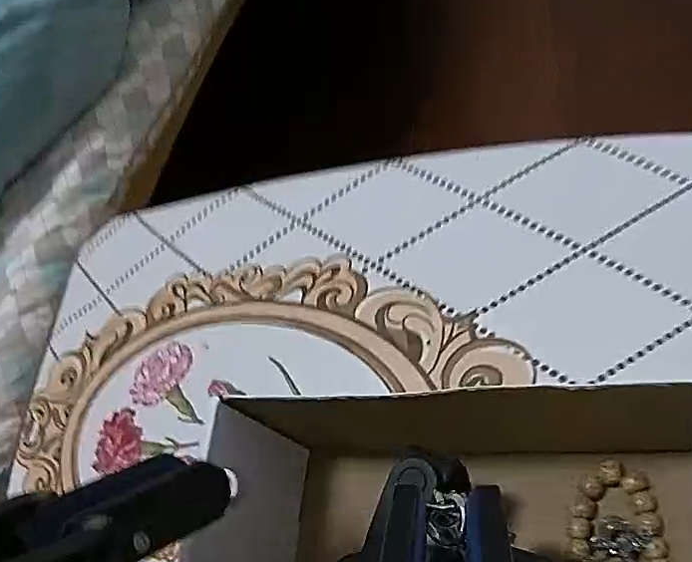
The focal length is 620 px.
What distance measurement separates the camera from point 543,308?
0.845ft

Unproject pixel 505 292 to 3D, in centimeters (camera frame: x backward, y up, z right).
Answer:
(-27.0, -0.5, 7.1)

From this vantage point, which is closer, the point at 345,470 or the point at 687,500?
the point at 687,500

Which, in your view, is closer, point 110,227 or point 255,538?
point 255,538

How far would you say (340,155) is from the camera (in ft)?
3.423

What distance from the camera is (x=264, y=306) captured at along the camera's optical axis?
13.09 inches

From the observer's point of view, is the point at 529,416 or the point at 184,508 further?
the point at 529,416

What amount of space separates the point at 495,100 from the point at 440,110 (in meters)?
0.094

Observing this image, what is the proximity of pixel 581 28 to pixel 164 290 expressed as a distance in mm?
888

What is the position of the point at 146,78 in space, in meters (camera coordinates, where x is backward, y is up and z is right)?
(-0.586, 0.209, -0.209)

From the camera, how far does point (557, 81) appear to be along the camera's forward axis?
915mm

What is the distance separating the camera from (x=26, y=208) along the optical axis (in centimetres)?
49.9

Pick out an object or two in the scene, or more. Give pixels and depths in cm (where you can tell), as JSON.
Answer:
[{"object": "silver twisted chain", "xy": [443, 523]}, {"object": "open cardboard box", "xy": [470, 394], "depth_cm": 18.4}]

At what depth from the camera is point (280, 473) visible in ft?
0.826

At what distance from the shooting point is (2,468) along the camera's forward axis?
41.5 cm

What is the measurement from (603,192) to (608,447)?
0.126m

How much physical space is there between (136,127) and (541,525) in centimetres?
50.8

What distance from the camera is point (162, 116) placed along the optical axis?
1.947 feet
